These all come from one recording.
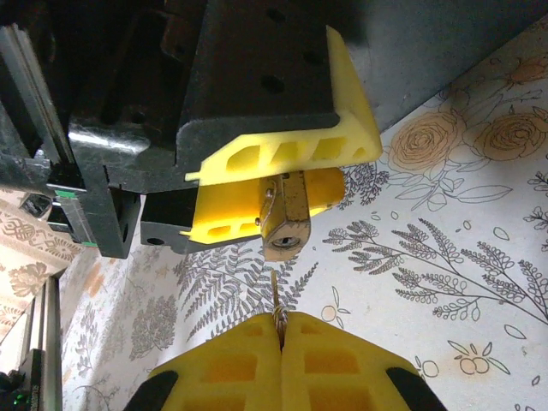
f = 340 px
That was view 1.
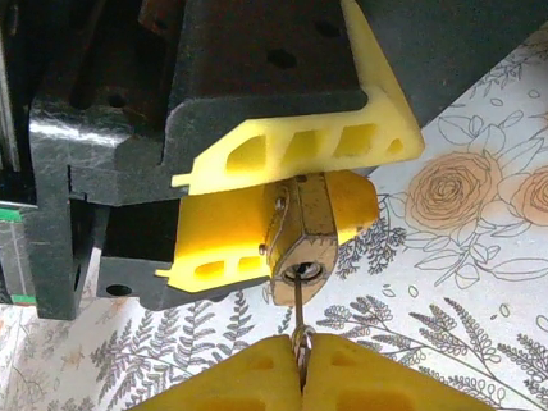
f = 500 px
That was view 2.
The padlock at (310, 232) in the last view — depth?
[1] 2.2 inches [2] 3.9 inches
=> [2]
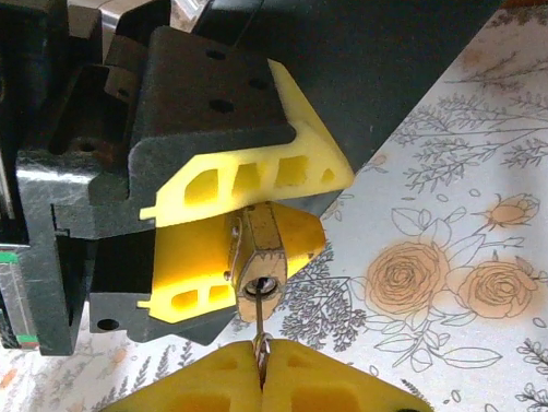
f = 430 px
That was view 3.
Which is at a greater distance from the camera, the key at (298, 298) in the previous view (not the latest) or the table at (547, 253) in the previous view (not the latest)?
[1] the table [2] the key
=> [1]
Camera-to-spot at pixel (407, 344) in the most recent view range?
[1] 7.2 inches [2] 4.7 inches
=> [1]
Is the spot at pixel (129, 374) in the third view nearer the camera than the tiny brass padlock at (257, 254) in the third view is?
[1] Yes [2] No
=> [2]
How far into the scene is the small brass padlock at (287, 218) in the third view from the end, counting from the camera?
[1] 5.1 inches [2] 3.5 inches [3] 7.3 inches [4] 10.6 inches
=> [2]
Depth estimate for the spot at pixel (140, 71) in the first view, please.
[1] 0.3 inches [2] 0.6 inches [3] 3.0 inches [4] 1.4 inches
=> [3]
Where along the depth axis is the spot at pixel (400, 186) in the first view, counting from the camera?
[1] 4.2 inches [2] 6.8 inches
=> [2]
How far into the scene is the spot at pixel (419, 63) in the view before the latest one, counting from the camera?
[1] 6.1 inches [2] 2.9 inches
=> [1]
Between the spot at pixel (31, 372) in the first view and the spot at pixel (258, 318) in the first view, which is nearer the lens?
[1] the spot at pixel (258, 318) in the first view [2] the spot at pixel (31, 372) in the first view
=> [1]
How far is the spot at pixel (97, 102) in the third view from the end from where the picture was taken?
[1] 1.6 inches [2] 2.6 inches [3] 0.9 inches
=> [2]
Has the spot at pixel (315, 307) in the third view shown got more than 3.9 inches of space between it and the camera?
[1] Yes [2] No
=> [1]
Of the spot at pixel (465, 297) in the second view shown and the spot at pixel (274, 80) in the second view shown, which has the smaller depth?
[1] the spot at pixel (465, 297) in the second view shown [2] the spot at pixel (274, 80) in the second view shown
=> [2]
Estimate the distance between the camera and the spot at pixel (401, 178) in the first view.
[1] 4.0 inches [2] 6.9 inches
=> [2]
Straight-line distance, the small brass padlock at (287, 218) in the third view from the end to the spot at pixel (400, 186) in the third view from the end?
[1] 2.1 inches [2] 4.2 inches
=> [2]
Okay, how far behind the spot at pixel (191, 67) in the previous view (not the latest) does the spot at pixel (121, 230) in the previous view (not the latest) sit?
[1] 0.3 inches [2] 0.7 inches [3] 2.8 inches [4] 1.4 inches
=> [4]
